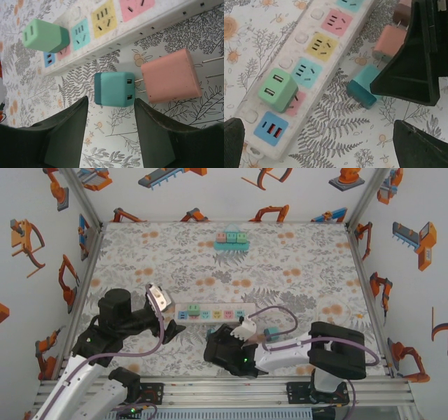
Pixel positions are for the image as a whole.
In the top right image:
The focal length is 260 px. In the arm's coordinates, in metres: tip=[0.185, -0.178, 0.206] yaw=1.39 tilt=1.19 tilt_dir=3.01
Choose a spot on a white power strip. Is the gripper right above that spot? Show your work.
White power strip: at (304, 37)
Where the gripper would land: (338, 154)
Error right in the picture: about -0.041 m
Error up in the picture: about 0.153 m
Picture right, in the arm's axes = (cos(yaw), sin(yaw)) = (cos(1.39), sin(1.39)) = (0.180, 0.984)
Picture up, in the arm's axes = (-sin(yaw), cos(yaw)) = (-0.984, 0.180)
Move = error right * picture right + error up * picture up = -0.041 * (0.180, 0.984) + 0.153 * (-0.984, 0.180) = (-0.158, -0.013) m
New position = tip + move = (0.185, -0.178) + (-0.158, -0.013) = (0.027, -0.191) m
Length of the move = sqrt((-0.158)^2 + (-0.013)^2) = 0.159 m
Lined up (within 0.02 m)? 0.159 >= 0.02, so no
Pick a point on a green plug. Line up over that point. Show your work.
Green plug: at (276, 89)
Where the gripper would land: (338, 154)
Error right in the picture: about -0.062 m
Error up in the picture: about 0.064 m
Picture right, in the arm's axes = (cos(yaw), sin(yaw)) = (cos(1.39), sin(1.39)) = (0.180, 0.984)
Picture up, in the arm's axes = (-sin(yaw), cos(yaw)) = (-0.984, 0.180)
Move = error right * picture right + error up * picture up = -0.062 * (0.180, 0.984) + 0.064 * (-0.984, 0.180) = (-0.074, -0.049) m
New position = tip + move = (0.185, -0.178) + (-0.074, -0.049) = (0.111, -0.227) m
Length of the move = sqrt((-0.074)^2 + (-0.049)^2) = 0.089 m
Lined up before moving (within 0.02 m)? 0.089 >= 0.02, so no
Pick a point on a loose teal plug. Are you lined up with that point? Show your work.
Loose teal plug: at (363, 86)
Where the gripper would land: (338, 154)
Error right in the picture: about 0.035 m
Error up in the picture: about 0.083 m
Picture right, in the arm's axes = (cos(yaw), sin(yaw)) = (cos(1.39), sin(1.39)) = (0.180, 0.984)
Picture up, in the arm's axes = (-sin(yaw), cos(yaw)) = (-0.984, 0.180)
Move = error right * picture right + error up * picture up = 0.035 * (0.180, 0.984) + 0.083 * (-0.984, 0.180) = (-0.075, 0.049) m
New position = tip + move = (0.185, -0.178) + (-0.075, 0.049) = (0.110, -0.129) m
Length of the move = sqrt((-0.075)^2 + 0.049^2) = 0.090 m
Lined up (within 0.02 m)? 0.090 >= 0.02, so no
